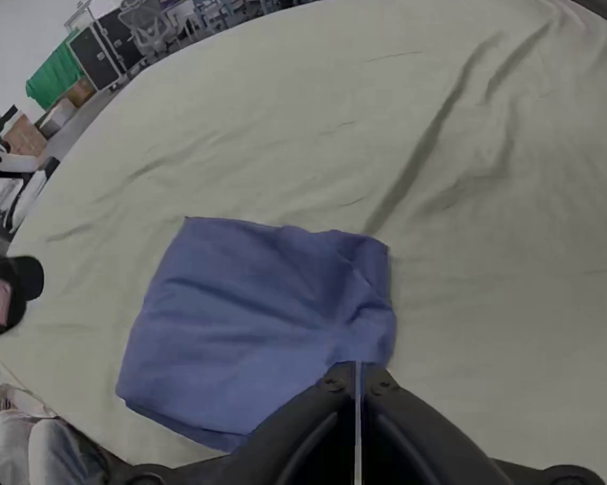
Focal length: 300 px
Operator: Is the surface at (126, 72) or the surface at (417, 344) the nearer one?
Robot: the surface at (417, 344)
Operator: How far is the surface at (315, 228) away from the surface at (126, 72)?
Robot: 223.1 in
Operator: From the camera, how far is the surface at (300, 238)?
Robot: 8.9 in
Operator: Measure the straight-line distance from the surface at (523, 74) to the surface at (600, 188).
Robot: 10.0 in
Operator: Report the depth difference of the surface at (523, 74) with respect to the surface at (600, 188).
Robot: 5.3 in
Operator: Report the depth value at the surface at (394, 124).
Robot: 13.9 in
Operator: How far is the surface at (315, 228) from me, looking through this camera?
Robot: 11.8 in
